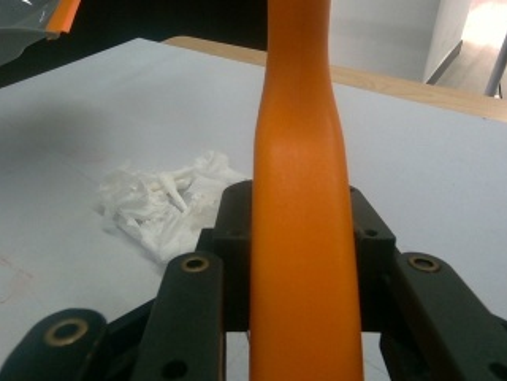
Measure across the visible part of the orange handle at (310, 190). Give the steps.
Real size ~ 2.2 cm
Edges: (254, 190), (349, 190)
Size in the image = 349 - 254 = 95 px
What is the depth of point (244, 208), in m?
0.091
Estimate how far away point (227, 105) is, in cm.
41.9
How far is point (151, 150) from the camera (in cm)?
35.6
